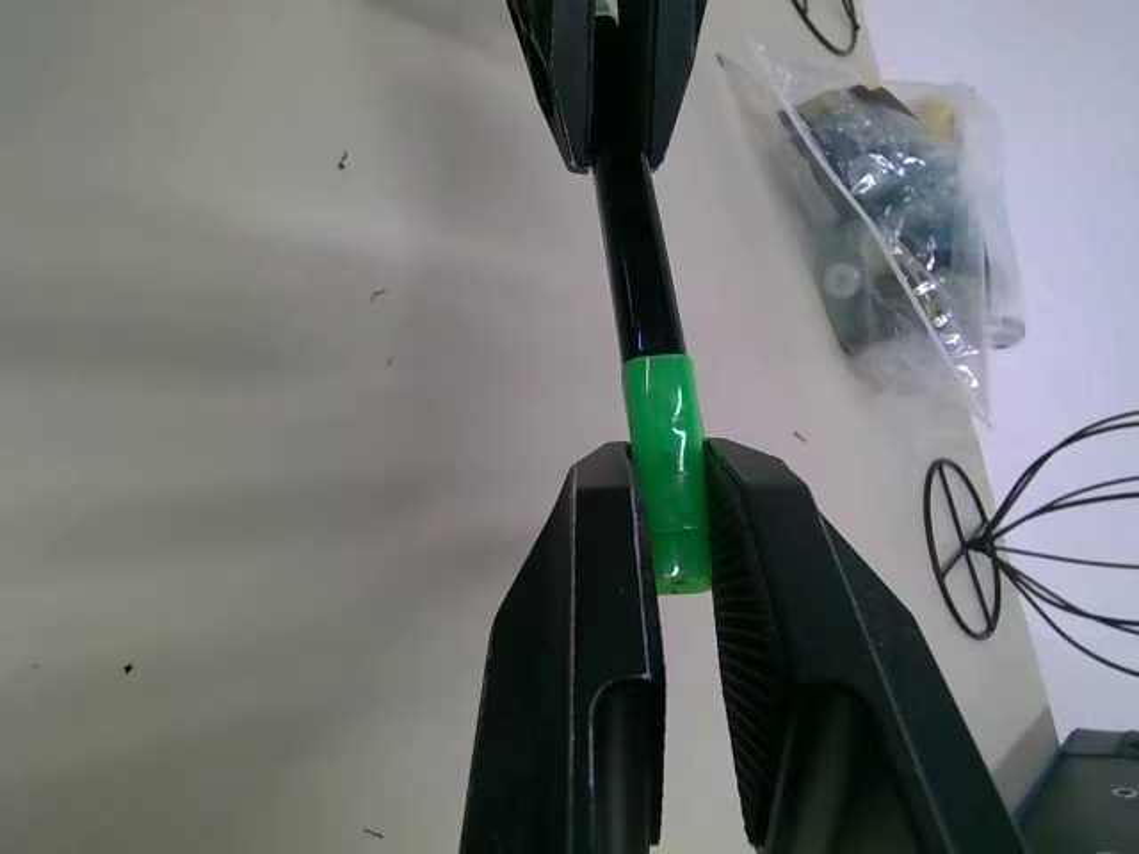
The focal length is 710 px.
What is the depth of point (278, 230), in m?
0.191
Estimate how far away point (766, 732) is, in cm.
6.3
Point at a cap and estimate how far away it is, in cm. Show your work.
Position in the image: (668, 467)
Opposite edges: (656, 356), (687, 592)
Size in the image = √((687 - 656)² + (592 - 356)²) = 238 px
Real size ≈ 3.3 cm
Depth = focal length × real size / size in the image = 710 × 3.3 / 238 = 9.8 cm
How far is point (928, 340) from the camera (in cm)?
40.1
